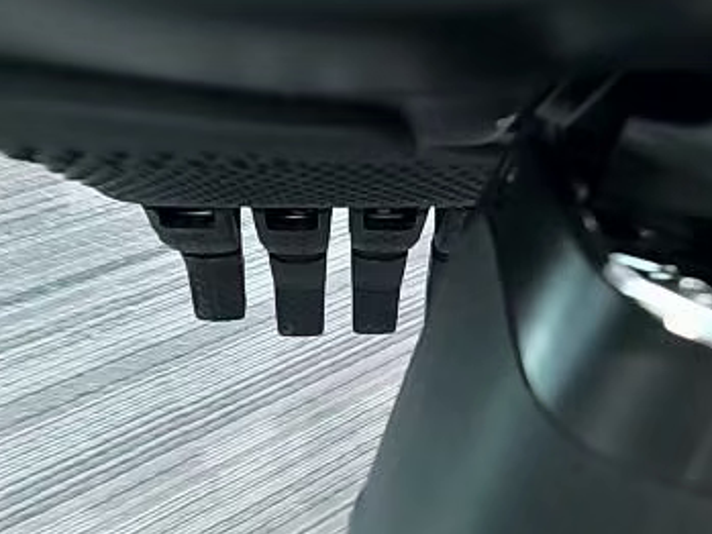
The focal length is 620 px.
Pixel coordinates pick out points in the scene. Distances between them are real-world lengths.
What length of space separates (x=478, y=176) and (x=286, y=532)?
56.4 centimetres

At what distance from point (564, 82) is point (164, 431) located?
0.584 m

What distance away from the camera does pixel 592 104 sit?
0.219ft

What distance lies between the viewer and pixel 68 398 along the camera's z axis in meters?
0.576

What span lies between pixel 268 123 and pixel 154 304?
1.936 ft

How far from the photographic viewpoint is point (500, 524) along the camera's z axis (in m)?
0.069

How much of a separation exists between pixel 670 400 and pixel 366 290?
0.111 meters

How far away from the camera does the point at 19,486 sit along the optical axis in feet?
1.782

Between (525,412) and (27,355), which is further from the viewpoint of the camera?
(27,355)

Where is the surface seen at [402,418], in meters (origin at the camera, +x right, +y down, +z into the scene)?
(0.007, 0.021, 0.085)

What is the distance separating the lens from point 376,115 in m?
0.065

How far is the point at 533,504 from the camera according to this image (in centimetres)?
6.6

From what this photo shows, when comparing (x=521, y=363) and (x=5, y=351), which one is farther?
(x=5, y=351)

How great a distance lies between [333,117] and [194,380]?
0.576m

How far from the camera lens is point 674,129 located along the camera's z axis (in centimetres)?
6.1

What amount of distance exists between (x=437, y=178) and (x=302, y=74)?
31 mm

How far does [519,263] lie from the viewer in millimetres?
69

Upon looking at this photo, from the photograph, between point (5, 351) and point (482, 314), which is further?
point (5, 351)

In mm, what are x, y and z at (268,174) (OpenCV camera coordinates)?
(-12, -12, 82)

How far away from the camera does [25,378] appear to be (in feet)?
1.885

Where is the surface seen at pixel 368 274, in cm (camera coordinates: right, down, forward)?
(0.3, 0.2, 15.7)
